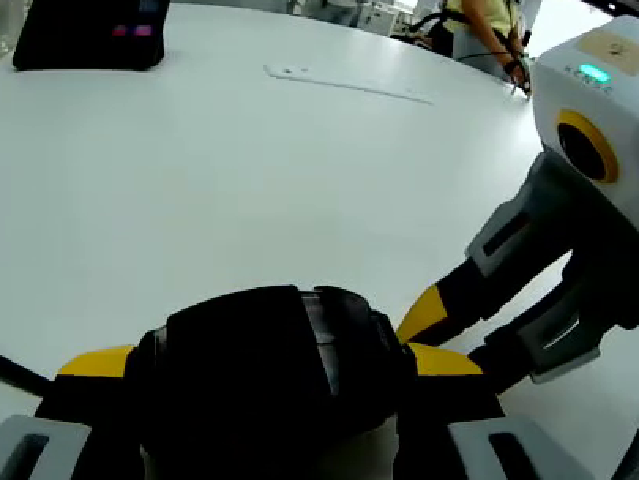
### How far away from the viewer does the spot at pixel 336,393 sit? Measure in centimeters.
7.8 cm

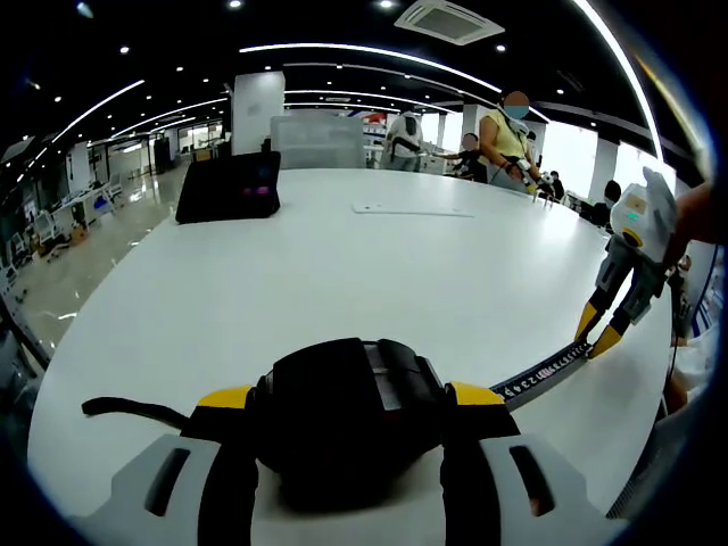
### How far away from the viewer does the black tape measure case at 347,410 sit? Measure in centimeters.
6.8 cm

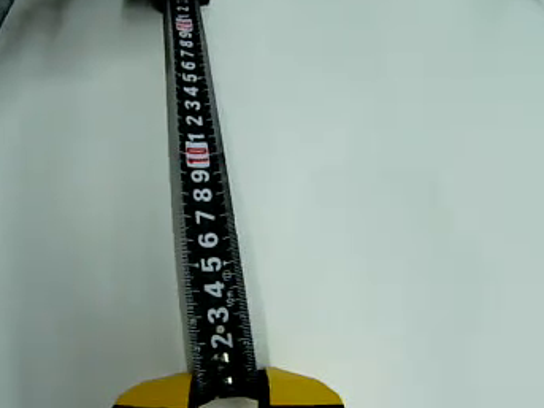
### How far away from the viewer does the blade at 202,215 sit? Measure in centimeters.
12.5 cm

